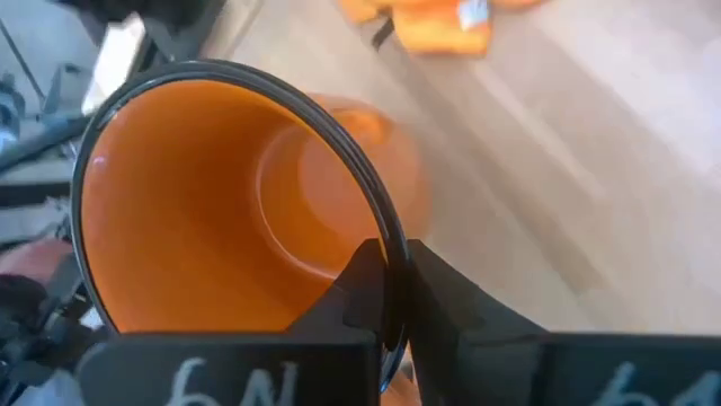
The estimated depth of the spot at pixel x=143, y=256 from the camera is 0.138m.
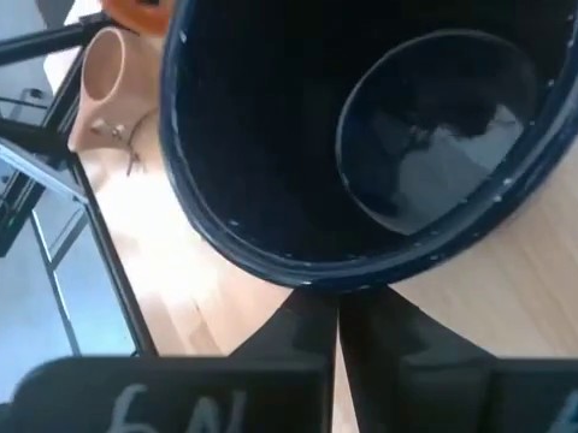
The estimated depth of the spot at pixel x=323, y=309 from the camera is 0.072m.
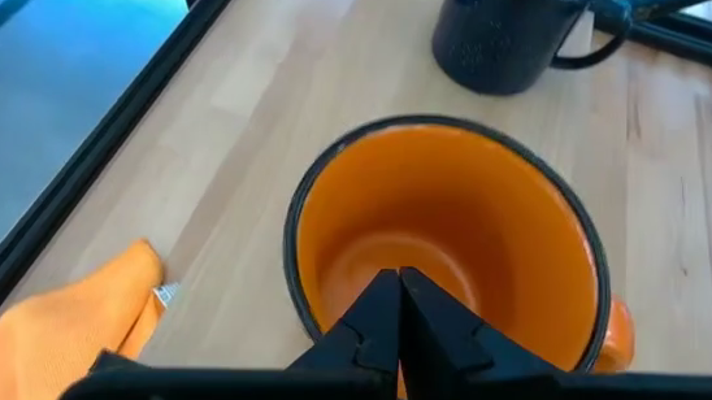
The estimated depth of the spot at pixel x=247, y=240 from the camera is 0.236m.
